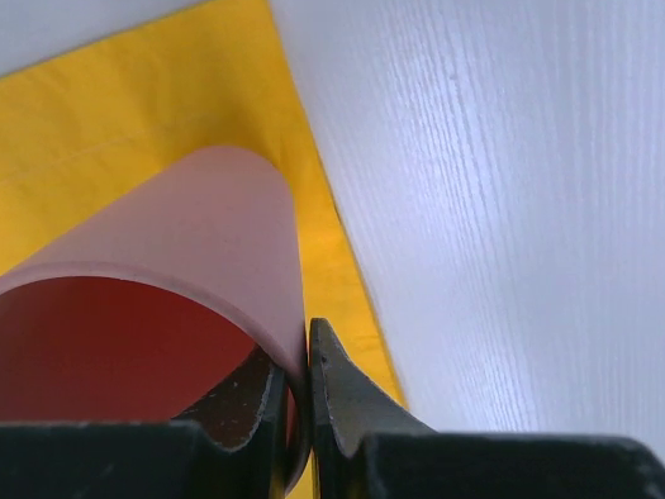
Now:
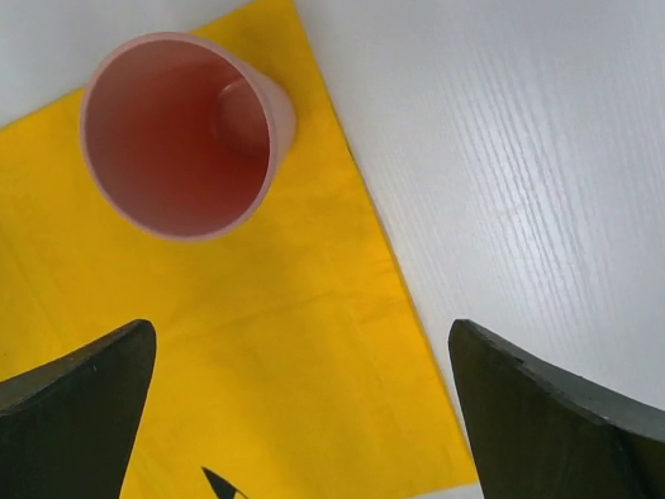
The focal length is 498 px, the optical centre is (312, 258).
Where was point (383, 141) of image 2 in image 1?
[380, 201]
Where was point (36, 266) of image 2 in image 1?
out of view
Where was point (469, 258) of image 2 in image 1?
[466, 333]
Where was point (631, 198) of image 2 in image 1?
[652, 274]
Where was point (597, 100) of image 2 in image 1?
[640, 168]
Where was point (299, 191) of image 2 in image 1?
hidden
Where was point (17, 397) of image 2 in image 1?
on the gripper
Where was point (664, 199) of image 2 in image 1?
out of view
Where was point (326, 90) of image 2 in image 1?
[309, 133]
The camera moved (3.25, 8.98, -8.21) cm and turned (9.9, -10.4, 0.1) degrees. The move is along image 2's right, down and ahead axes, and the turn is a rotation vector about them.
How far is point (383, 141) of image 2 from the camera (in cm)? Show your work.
In image 1: (380, 201)
Lens distortion: small
Corrected for the turn = (380, 201) rotated by (-9.9, 10.4, -0.1) degrees = (475, 287)
Disparity in y = 287 − 141 = 146 px
Pixels from centre = 287 − 258 = 29 px
Depth = (focal length × move down − pixels from centre × move ahead) ÷ disparity = (498 × 8.98 − 29 × (-8.21)) ÷ 146 = (4472.04 − (-238.09)) ÷ 146 = 4710.13 ÷ 146 = 32.3 cm
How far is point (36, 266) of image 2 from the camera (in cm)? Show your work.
In image 1: out of view, so can't triangulate
Depth by eye ≈ 38.9 cm
